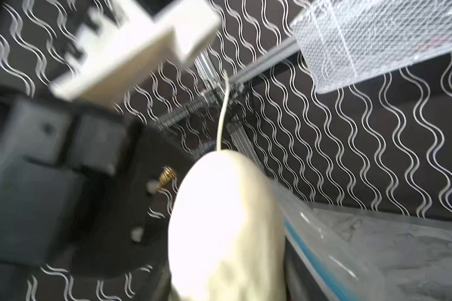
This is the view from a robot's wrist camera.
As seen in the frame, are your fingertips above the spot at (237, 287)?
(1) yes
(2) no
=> 1
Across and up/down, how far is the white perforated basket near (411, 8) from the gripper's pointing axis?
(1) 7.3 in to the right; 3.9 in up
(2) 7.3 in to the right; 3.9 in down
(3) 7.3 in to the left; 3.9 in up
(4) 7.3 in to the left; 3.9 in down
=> 1
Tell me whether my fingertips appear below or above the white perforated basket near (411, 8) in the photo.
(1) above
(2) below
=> 2
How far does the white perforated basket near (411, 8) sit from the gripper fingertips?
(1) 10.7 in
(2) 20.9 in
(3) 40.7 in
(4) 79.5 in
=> 1
